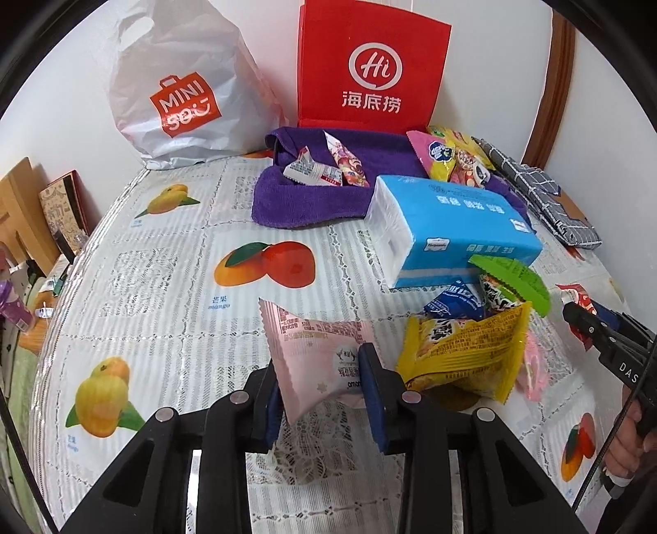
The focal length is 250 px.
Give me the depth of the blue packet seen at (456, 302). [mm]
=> 167 millimetres
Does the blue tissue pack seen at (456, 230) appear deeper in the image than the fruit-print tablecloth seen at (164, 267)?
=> No
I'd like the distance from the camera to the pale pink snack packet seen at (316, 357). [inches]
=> 3.8 inches
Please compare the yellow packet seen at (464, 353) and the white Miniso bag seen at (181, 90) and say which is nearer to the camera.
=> The yellow packet
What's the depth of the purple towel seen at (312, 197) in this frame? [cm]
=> 21.2 centimetres
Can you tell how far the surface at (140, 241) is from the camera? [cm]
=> 20.9 centimetres
